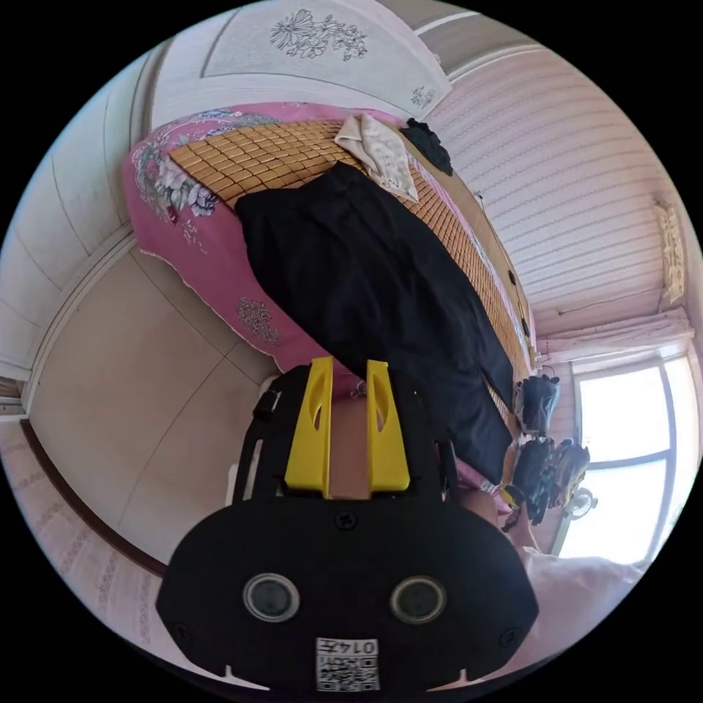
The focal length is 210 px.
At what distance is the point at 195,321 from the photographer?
0.66m

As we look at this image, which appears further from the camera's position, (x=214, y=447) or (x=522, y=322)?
(x=522, y=322)

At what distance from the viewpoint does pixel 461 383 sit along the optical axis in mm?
534

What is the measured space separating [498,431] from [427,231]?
80.9 cm

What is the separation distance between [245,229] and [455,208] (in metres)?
1.21

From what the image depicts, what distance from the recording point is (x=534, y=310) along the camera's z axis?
2017mm

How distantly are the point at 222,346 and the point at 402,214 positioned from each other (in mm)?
772

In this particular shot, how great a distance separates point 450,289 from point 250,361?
0.78 m

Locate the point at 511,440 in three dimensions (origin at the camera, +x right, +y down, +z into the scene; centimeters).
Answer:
(80.3, 41.9, 82.1)

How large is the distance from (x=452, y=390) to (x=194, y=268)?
0.72 meters

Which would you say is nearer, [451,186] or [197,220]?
[197,220]

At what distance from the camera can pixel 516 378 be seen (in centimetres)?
104.8

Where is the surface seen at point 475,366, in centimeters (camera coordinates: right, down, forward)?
(38.2, 2.7, 58.3)

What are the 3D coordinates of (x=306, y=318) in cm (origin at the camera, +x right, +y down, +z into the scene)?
(-7.3, -6.1, 30.7)

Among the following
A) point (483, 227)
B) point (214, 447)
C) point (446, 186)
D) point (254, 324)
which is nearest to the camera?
point (254, 324)

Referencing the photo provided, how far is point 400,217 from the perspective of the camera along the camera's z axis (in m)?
0.45

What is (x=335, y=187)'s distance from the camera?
338mm

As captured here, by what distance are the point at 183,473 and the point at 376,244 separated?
38.22 inches

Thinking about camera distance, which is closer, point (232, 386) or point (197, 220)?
point (197, 220)

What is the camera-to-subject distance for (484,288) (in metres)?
0.88

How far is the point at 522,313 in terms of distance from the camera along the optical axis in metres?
1.51

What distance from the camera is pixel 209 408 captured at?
25.97 inches

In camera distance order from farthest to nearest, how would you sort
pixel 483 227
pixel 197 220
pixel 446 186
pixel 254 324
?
pixel 483 227 → pixel 446 186 → pixel 254 324 → pixel 197 220
